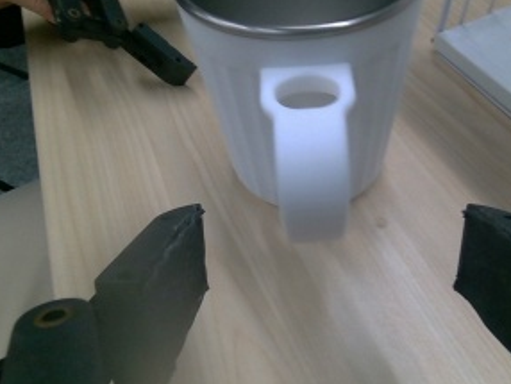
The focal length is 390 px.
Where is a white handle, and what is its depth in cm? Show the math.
Pixel: (308, 93)
Opposite edges: (308, 66), (308, 240)
Size in the image = 240 − 66 = 174 px
Actual size ≈ 5.1 cm
Distance = focal length × actual size / size in the image = 390 × 5.1 / 174 = 11.4 cm
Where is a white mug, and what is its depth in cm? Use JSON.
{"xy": [302, 50], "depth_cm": 10.9}
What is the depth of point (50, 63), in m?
0.282
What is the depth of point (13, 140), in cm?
138.7
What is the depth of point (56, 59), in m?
0.284
